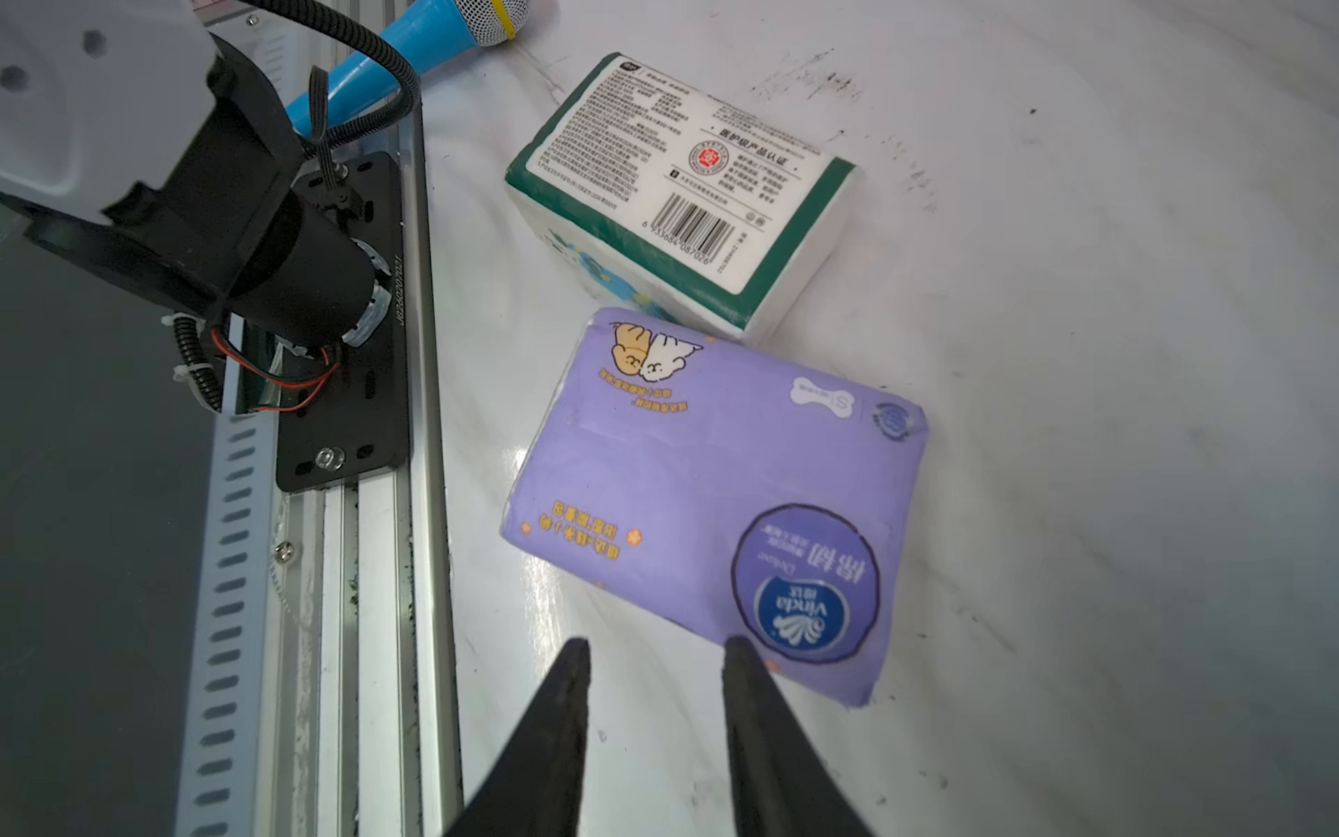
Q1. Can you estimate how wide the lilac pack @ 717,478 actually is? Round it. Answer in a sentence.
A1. The estimated width of the lilac pack @ 717,478 is 0.13 m.

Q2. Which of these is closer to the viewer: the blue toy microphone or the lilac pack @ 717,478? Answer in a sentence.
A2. From the camera's viewpoint, the closer of the blue toy microphone and the lilac pack @ 717,478 is the lilac pack.

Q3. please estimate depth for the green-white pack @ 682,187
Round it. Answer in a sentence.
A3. The distance between the lens and the green-white pack @ 682,187 is 0.20 m.

